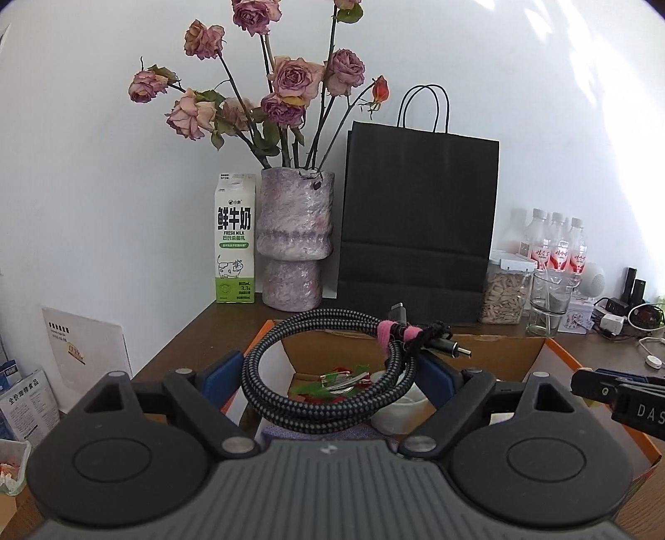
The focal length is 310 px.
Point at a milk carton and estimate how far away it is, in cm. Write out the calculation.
Pixel: (235, 243)
Edge pixels: (234, 303), (235, 174)
Size in the image = √((235 − 234)² + (303 − 174)²) = 129 px
Actual size ≈ 23.4 cm
Distance from the camera = focal length × actual size ÷ size in the image = 310 × 23.4 ÷ 129 = 56.2 cm
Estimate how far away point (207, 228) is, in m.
0.61
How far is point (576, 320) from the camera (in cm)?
47.1
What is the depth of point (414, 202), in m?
0.48
